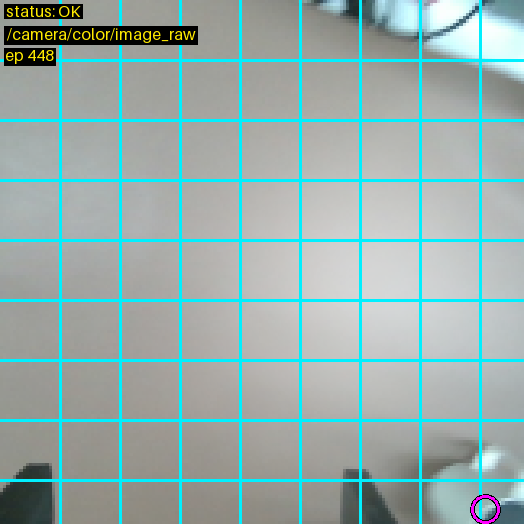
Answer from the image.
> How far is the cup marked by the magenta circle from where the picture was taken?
~0.476 m
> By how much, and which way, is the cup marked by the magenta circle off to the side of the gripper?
right by 0.260 m
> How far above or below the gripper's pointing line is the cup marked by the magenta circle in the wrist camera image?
down by 0.159 m
